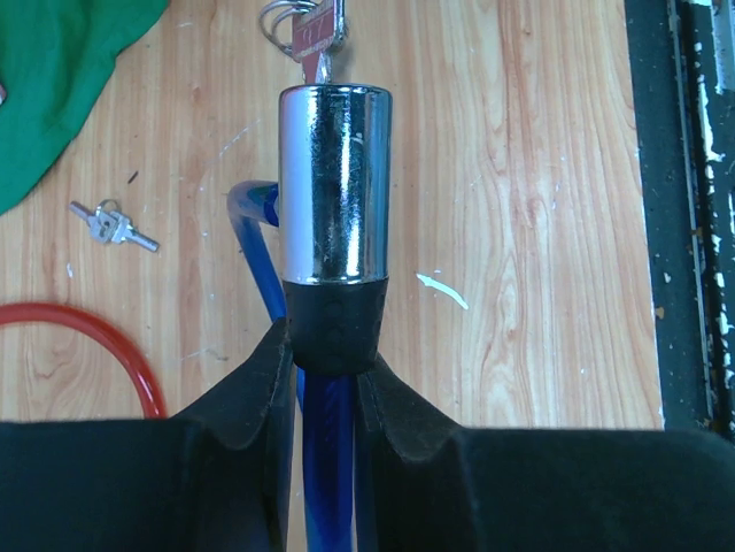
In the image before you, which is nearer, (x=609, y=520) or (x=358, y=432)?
(x=609, y=520)

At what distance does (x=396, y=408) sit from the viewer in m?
0.090

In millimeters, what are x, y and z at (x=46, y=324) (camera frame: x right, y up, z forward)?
(-213, -32, 313)

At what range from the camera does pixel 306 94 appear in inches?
3.72

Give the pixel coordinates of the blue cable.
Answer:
[329,460]

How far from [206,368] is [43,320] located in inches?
4.53

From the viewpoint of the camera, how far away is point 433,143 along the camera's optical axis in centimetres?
29.7

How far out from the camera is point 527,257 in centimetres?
28.5

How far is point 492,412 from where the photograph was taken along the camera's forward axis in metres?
0.278

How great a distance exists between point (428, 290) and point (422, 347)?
3.3cm

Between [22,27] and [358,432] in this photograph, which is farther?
[22,27]

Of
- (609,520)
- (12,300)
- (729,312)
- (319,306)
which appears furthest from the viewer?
(12,300)

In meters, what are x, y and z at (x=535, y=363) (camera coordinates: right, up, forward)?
(0.092, -0.048, 0.278)

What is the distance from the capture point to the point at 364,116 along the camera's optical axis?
96 mm

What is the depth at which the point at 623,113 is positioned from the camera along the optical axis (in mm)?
287

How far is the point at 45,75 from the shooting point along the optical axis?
0.318 m

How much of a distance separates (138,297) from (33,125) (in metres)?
0.139

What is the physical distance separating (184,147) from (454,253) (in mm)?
184
